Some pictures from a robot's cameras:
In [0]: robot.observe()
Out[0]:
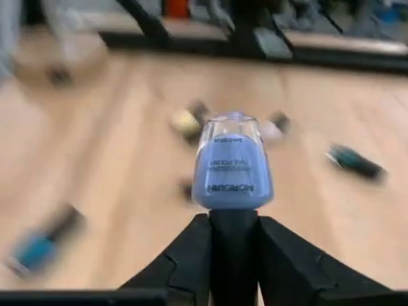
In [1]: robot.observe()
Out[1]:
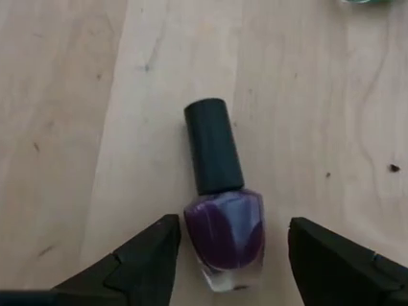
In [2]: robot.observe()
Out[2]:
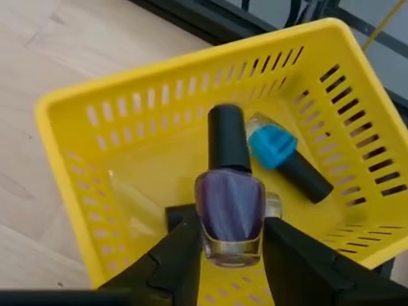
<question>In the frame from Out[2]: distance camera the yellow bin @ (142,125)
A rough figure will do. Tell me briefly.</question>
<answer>Relative to the camera, the yellow bin @ (142,125) sits at a depth of 6 inches.</answer>
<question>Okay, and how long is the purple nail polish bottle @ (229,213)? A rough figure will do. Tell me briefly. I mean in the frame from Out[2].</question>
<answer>Measured along its longest side, the purple nail polish bottle @ (229,213) is about 2 inches.</answer>
